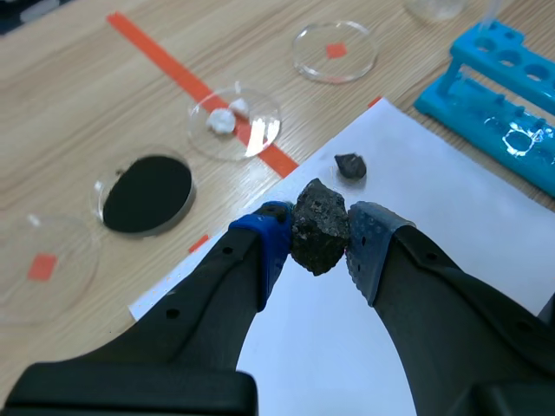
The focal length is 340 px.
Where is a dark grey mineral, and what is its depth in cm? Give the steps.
Position in the image: (318, 221)
Edges: (292, 226), (348, 227)
Span in the image = sqrt((348 - 292)**2 + (227 - 226)**2) = 56 px
Actual span ~ 2.2 cm
Distance from the camera = focal length * actual span / span in the image = 340 * 2.2 / 56 = 13.4 cm
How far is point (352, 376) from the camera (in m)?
0.224
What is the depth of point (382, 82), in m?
0.340
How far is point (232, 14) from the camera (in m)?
0.396
